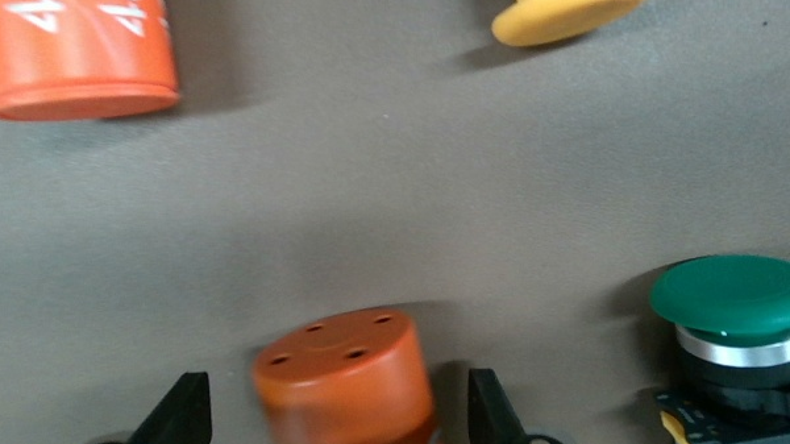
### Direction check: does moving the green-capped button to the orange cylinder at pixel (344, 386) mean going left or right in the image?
left

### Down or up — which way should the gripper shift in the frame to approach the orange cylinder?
up

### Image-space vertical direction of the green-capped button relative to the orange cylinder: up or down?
up

